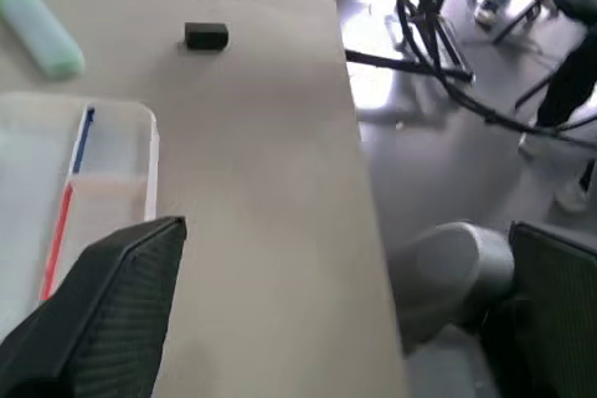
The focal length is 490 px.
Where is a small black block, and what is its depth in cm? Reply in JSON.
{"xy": [207, 36], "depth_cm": 34.2}
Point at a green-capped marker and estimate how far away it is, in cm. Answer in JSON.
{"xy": [34, 20], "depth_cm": 31.1}
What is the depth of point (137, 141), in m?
0.260
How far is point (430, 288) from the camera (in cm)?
44.1
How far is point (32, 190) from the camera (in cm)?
22.3
